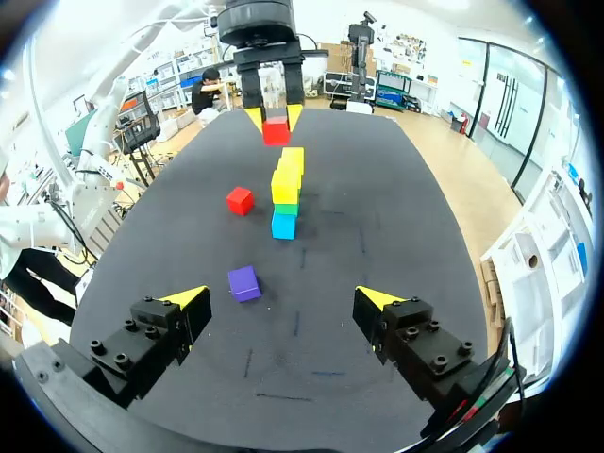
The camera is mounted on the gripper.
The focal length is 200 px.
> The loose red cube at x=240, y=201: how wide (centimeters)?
approx. 4.4 centimeters
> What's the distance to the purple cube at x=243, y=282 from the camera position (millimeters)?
approx. 209 millimeters
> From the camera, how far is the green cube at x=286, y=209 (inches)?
approx. 10.3 inches
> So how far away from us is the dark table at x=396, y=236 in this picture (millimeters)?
approx. 271 millimeters
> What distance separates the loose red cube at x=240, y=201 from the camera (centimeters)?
approx. 29.8 centimeters
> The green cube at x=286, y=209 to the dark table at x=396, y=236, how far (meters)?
approx. 0.171 meters
